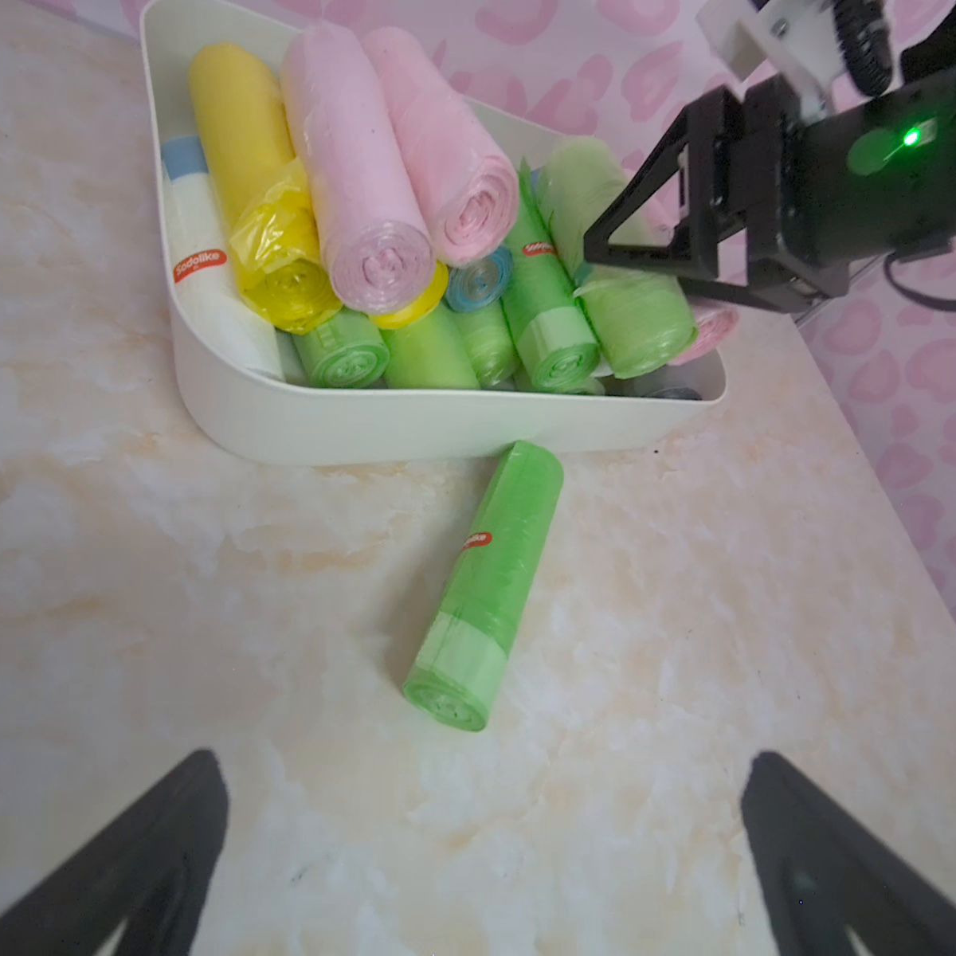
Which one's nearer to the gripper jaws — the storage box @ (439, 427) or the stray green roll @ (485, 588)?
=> The stray green roll
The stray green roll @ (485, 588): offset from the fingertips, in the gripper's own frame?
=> Right by 0.1 cm, down by 7.2 cm, forward by 14.3 cm
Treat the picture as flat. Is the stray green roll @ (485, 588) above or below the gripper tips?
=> Above
